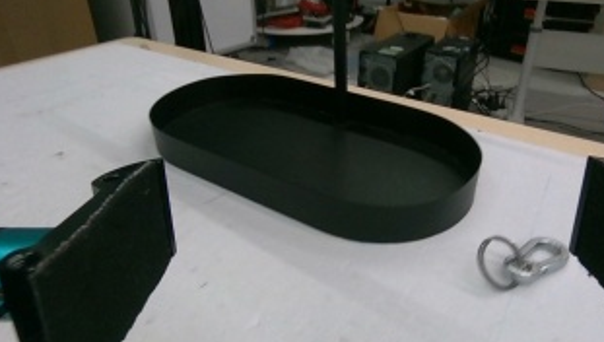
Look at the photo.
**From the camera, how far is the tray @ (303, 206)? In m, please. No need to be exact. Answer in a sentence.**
The range from the camera to the tray @ (303, 206) is 0.28 m.

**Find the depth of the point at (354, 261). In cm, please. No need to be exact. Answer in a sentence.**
The point at (354, 261) appears at a camera distance of 25 cm.

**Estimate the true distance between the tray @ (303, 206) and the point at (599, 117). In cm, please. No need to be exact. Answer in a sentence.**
As the crow flies, the tray @ (303, 206) to the point at (599, 117) is 233 cm.

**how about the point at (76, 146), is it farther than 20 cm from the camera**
Yes

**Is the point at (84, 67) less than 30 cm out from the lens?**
No

